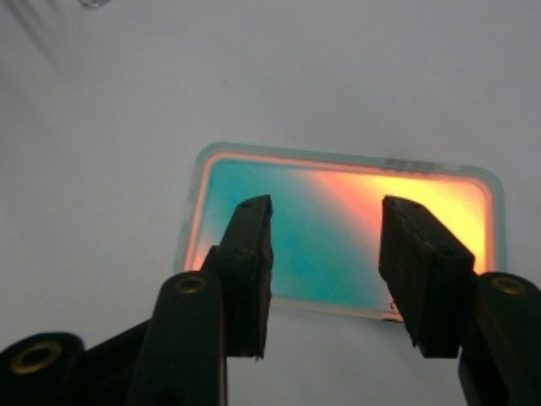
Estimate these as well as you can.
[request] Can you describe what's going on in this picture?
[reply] Two black gripper fingers reach into view above a plain, pale grey surface. Between and behind them is a flat rectangular item with rounded corners, a translucent rim and a glossy face that shifts from teal to orange and yellow. A small part of something shiny also peeks in at the top left edge.
[request] So how far away from us is the spot at <501, 249> in this picture? Answer in a sentence.
[reply] The spot at <501, 249> sits 16.2 centimeters from the camera.
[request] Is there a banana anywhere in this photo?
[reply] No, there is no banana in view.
[request] Give the depth of the spot at <224, 264> relative to the camera. Answer in a sentence.
[reply] Looking through the camera, the spot at <224, 264> is about 7.4 centimeters away.
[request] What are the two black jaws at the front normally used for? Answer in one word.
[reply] Gripping
